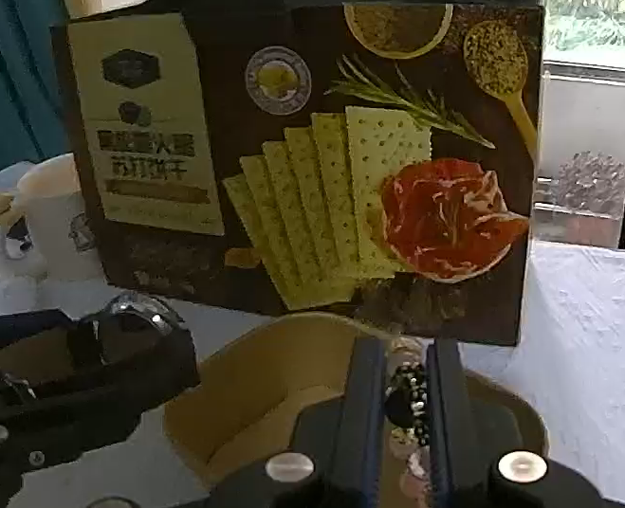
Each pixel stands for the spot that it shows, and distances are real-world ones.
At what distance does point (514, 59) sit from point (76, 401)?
0.246m

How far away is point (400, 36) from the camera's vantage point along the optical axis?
0.915ft

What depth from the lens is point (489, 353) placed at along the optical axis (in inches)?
13.92

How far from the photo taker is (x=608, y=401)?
29.9cm

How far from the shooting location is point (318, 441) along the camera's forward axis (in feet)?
0.312

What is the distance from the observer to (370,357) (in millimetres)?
115

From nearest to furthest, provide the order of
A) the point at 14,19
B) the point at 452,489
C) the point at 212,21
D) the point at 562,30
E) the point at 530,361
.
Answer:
the point at 452,489 → the point at 212,21 → the point at 530,361 → the point at 14,19 → the point at 562,30

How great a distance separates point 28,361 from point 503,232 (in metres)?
0.252

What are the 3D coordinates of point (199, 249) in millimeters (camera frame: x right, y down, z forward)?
(-80, -2, 405)

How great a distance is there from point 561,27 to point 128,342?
2.078m

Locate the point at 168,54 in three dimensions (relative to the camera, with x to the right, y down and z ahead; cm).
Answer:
(-9.0, -11.8, 33.1)

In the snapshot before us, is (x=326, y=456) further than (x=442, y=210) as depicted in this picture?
No

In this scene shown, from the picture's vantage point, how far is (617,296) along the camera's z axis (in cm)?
38.0

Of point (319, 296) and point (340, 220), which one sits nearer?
point (340, 220)

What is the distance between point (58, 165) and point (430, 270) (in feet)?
1.145

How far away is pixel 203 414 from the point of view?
0.957ft

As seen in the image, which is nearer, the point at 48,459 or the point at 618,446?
the point at 48,459

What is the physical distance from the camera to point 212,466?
0.964ft

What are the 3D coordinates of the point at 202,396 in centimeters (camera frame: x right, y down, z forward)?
(-5.8, 7.4, 29.1)

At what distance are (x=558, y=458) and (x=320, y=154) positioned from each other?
0.214 m

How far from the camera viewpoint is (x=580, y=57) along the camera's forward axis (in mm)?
1871

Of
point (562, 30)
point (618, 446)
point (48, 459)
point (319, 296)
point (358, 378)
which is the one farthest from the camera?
point (562, 30)

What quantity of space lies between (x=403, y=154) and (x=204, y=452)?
0.194 m
